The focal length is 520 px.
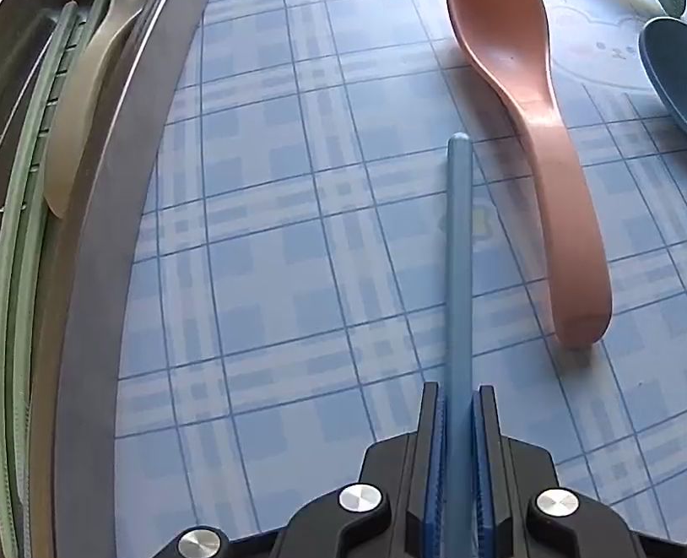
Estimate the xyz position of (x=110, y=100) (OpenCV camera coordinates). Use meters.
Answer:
(-0.065, -0.046, 0.125)

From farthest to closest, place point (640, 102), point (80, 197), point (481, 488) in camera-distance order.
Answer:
1. point (640, 102)
2. point (80, 197)
3. point (481, 488)

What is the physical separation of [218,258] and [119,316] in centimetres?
3.4

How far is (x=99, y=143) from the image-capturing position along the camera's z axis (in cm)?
12.0

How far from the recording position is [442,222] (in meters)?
0.149

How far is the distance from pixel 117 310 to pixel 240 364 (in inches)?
1.55

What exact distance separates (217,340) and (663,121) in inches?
6.74

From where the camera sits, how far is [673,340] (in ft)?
0.424

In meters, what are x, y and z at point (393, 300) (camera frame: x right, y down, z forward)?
(0.014, 0.006, 0.141)

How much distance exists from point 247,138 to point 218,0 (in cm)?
8.3

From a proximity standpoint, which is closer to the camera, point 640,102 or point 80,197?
point 80,197

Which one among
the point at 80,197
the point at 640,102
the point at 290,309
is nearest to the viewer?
the point at 80,197

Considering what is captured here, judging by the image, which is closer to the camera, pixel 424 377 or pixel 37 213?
pixel 424 377

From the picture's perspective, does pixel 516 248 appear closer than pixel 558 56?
Yes

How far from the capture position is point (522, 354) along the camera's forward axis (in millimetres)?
132

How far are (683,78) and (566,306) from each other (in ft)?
0.353

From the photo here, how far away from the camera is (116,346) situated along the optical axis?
0.137 meters

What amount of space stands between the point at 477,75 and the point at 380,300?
9.1 centimetres

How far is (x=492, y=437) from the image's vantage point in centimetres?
9.5

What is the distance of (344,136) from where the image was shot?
163 millimetres

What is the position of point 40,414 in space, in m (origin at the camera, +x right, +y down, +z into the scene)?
(-0.066, 0.028, 0.095)

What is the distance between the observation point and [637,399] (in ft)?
0.407

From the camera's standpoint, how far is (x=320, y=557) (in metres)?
0.069
